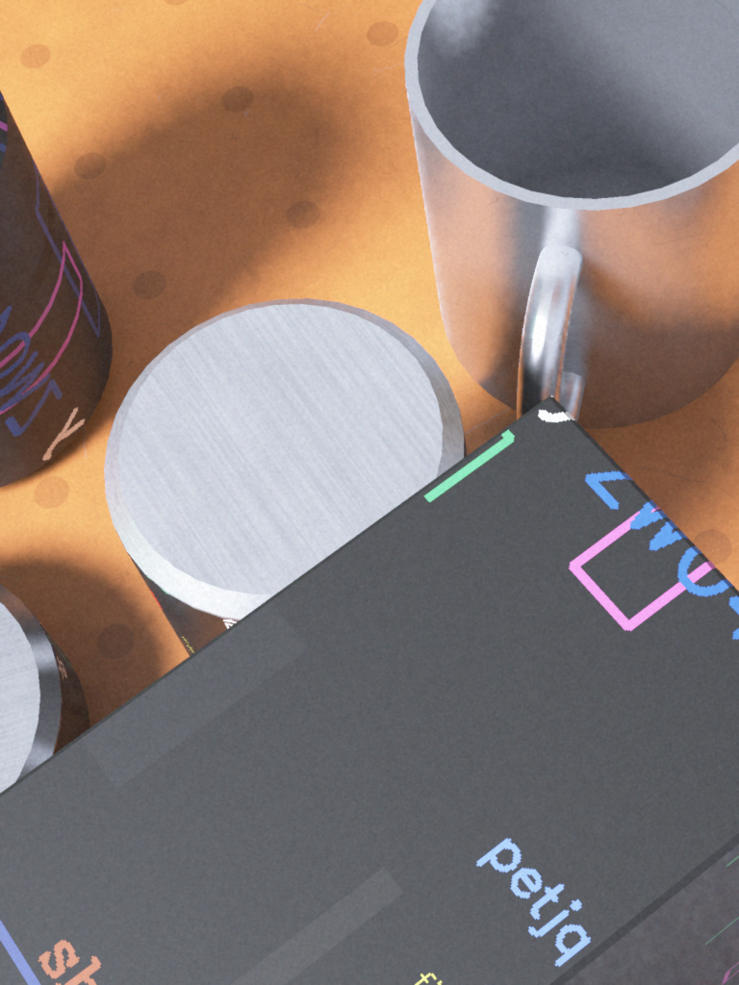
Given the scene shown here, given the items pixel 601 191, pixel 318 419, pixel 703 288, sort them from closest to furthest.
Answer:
pixel 318 419 → pixel 703 288 → pixel 601 191

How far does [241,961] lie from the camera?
0.189 metres

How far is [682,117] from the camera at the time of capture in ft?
1.509

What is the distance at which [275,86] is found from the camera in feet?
1.719

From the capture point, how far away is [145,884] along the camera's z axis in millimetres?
194

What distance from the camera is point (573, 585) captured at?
20.4cm

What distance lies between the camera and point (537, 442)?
213 mm

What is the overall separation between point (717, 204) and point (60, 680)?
191 millimetres

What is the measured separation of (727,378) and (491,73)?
10.3cm

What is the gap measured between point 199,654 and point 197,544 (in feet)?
0.422

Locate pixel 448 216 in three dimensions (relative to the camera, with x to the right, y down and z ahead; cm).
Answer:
(1.9, -6.5, 40.3)

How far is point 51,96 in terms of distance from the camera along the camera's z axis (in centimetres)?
53.3

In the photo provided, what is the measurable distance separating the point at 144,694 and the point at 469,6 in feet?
0.856

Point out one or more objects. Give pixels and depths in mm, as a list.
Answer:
- mug [589,138]: 482 mm

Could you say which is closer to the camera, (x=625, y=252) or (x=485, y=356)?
(x=625, y=252)

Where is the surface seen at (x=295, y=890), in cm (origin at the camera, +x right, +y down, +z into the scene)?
(-0.8, 4.5, 19.1)

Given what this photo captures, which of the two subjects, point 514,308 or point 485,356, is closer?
point 514,308

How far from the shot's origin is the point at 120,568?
0.456 metres
